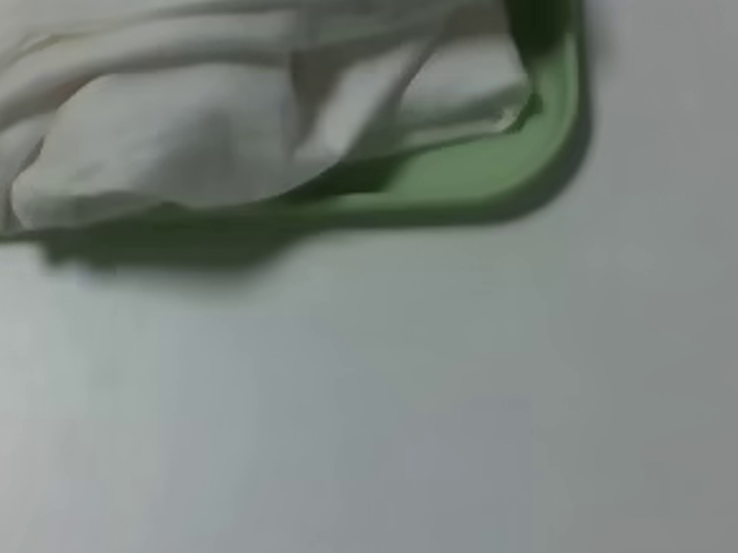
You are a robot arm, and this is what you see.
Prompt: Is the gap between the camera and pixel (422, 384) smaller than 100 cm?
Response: Yes.

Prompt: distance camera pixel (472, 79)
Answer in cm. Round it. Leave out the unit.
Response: 44

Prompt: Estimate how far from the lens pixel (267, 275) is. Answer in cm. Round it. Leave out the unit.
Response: 43

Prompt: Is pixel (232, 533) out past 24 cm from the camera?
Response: Yes.

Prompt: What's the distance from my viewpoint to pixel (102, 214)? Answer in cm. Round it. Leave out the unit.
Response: 41

